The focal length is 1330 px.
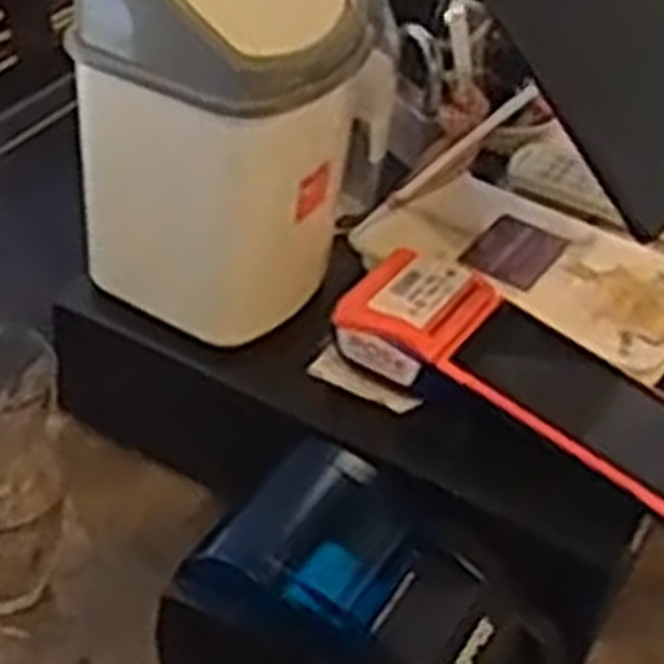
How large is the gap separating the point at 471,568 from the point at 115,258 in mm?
267

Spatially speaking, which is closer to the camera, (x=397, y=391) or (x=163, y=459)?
(x=397, y=391)

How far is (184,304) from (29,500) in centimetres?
14.7

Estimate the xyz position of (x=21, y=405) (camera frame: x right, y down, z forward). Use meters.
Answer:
(-0.186, 0.044, 0.791)

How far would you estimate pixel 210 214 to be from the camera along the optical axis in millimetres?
755

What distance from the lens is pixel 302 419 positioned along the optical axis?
760 millimetres

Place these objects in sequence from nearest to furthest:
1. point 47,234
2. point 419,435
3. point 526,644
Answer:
1. point 526,644
2. point 419,435
3. point 47,234

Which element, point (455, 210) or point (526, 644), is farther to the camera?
point (455, 210)

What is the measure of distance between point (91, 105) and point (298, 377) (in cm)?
19.8

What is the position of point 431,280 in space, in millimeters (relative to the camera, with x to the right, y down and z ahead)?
(57, -30, 772)

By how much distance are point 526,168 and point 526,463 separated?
0.300 meters

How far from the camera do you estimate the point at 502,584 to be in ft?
2.324

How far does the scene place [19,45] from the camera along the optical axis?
111.2cm

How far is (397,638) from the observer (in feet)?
2.165

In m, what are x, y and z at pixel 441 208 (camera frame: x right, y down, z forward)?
(0.071, -0.081, 0.873)

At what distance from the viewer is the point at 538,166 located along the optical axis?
95.0 centimetres

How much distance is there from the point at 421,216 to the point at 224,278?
0.160m

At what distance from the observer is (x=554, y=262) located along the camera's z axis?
0.858 metres

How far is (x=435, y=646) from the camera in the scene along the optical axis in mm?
667

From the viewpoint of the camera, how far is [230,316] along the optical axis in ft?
2.564

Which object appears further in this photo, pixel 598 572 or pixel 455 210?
pixel 455 210

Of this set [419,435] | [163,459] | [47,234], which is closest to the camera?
[419,435]

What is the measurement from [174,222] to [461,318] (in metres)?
0.171
